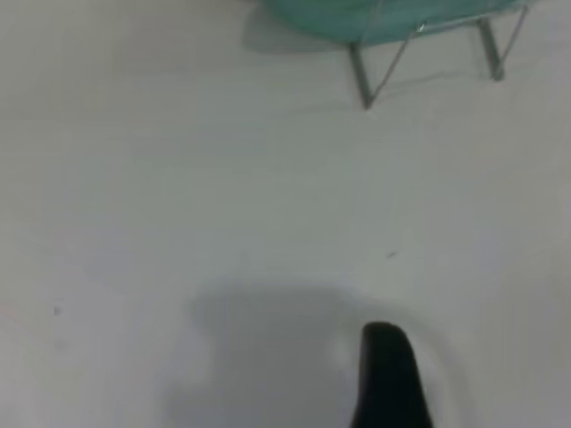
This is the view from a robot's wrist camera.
> Give me the direct distance from the surface at (69, 291) to the rack at (434, 21).
Options: 60.5 centimetres | 29.0 centimetres
29.0 centimetres
> Give me the direct distance from the surface at (350, 221) to the surface at (93, 87).
Options: 32.4 centimetres | 54.1 centimetres | 11.6 centimetres | 19.4 centimetres
19.4 centimetres
> Give me the direct distance from the surface at (170, 41) to the surface at (318, 116).
Options: 8.0 centimetres | 11.4 centimetres
11.4 centimetres
> Give me the direct distance from the surface at (536, 27) to the surface at (419, 73).
Options: 4.5 centimetres | 2.5 centimetres | 14.7 centimetres | 8.1 centimetres
8.1 centimetres
> Depth of the rack at (434, 21) from the viewer?
Options: 22.2 centimetres | 44.0 centimetres
44.0 centimetres
> How far into the scene is the surface at (318, 116), counting from the camera?
Options: 131.1 centimetres | 76.6 centimetres | 44.7 centimetres | 26.1 centimetres
44.7 centimetres
